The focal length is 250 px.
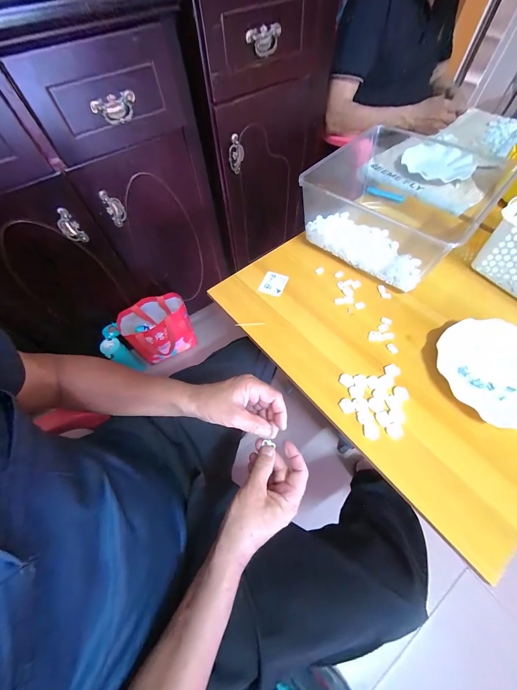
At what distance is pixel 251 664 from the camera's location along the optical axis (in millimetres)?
308

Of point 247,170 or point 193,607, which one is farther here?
point 247,170

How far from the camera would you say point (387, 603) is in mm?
322

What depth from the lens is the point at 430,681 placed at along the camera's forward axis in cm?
114.5

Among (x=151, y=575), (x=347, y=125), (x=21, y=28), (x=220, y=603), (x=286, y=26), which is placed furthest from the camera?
(x=347, y=125)

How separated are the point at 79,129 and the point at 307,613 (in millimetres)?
907

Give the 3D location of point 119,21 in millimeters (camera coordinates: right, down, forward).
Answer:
(-238, -554, 430)

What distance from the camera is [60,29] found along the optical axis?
1.305 ft

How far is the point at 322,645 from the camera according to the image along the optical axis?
1.020 ft

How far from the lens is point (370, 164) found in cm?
74.4

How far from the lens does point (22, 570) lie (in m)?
0.174

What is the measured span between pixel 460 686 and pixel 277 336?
180.1 centimetres

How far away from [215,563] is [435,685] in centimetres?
175.5

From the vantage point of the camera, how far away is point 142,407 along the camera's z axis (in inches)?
14.27

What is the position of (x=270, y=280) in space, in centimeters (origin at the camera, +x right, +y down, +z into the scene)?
(2.5, -14.1, 54.2)

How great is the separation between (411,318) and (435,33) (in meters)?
1.048

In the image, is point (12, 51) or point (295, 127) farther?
point (295, 127)

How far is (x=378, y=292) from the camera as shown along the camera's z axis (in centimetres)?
51.1

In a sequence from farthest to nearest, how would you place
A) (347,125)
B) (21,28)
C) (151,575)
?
(347,125) → (21,28) → (151,575)

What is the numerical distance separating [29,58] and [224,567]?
78.1 centimetres

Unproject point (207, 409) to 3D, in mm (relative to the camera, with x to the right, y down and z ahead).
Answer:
(-65, 83, 324)

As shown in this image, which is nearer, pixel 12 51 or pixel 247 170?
pixel 12 51

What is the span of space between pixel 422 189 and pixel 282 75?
0.457m
